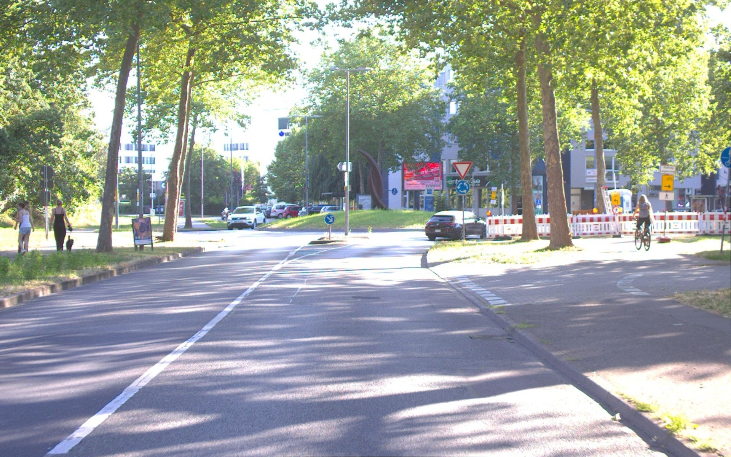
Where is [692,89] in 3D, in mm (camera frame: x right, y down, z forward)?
(15464, -6253, 61180)

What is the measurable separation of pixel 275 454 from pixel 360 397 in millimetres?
2396

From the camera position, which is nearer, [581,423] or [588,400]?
[581,423]

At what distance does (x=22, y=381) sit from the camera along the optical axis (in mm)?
11395

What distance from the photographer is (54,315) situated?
60.6ft

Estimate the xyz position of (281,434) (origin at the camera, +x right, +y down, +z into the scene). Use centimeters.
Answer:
(-54, 139, 867)

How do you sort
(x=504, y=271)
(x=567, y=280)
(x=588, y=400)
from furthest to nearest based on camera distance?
(x=504, y=271)
(x=567, y=280)
(x=588, y=400)

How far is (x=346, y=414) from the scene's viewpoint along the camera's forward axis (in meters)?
9.50

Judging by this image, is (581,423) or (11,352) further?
(11,352)

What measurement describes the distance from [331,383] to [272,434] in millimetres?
2500

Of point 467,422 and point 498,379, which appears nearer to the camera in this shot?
point 467,422

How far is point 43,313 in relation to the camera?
18.7m

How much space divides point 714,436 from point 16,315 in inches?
486

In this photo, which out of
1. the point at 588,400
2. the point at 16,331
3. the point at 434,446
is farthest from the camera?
the point at 16,331

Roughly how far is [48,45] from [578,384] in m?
29.0

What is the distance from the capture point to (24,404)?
9.84 meters

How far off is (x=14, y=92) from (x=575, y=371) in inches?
2584

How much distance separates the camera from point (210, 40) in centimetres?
4829

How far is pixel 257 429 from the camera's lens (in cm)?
889

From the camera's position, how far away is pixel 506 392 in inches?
433

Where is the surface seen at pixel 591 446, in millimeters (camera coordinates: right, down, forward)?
(1462, 1418, 8354)

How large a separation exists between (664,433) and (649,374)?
2.77 metres

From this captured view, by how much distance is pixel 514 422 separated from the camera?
9.36 metres
